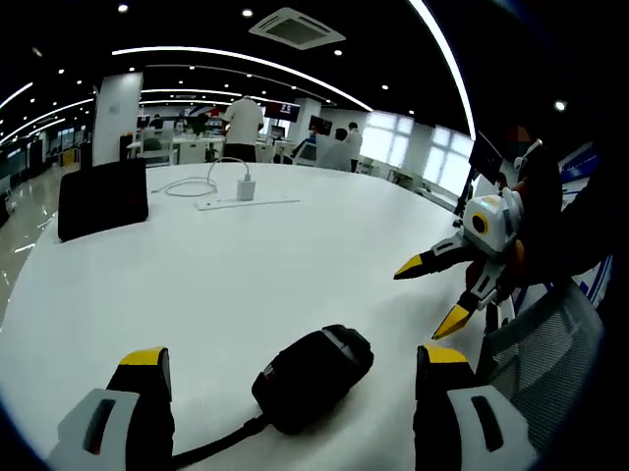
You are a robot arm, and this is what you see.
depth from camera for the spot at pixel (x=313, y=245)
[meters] Approx. 0.386 meters.
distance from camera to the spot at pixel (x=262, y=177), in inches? Approx. 32.0 inches.
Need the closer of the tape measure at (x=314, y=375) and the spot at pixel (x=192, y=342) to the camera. The tape measure at (x=314, y=375).
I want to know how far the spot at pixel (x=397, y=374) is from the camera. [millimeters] Approx. 179 millimeters.
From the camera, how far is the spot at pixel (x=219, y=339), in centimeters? Approx. 18.3 centimeters.
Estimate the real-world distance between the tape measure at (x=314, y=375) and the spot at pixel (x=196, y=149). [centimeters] Approx. 329.0 centimeters.
